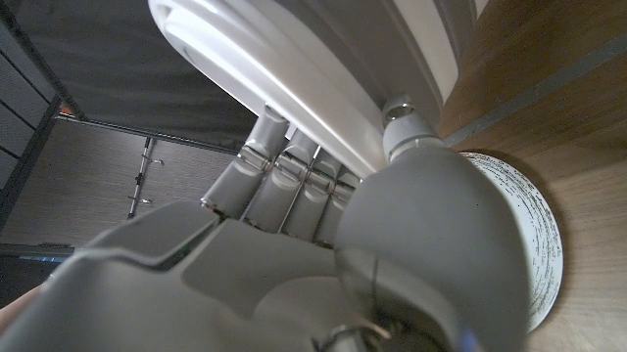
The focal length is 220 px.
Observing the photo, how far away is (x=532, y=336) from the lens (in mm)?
254

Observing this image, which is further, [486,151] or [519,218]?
[486,151]

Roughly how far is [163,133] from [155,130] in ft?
0.074

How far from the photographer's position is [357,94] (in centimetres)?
10.2

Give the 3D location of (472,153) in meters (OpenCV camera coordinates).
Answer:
(0.240, -0.044, 0.336)

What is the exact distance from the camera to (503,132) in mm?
316

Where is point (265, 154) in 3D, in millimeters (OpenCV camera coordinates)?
(-26, -13, 109)

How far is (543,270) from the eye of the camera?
25.0 centimetres

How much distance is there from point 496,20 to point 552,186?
0.262 meters

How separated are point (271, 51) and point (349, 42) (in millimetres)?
34

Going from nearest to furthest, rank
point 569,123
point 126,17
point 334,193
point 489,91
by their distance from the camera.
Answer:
point 334,193
point 569,123
point 489,91
point 126,17

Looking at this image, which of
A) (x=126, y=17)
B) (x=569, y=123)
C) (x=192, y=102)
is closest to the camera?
(x=569, y=123)

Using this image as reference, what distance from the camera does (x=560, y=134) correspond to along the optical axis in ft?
0.848

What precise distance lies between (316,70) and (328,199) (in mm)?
59

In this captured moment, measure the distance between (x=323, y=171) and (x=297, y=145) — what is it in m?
0.019

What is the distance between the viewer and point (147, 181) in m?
1.486

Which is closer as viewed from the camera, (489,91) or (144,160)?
(489,91)

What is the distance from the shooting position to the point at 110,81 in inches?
22.43

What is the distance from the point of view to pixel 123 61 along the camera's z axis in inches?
20.67

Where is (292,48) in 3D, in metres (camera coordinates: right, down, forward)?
(-0.010, -0.049, 0.086)

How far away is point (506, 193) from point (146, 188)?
185.9 centimetres

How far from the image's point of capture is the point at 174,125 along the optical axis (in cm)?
71.3

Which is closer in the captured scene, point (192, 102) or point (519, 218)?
point (519, 218)
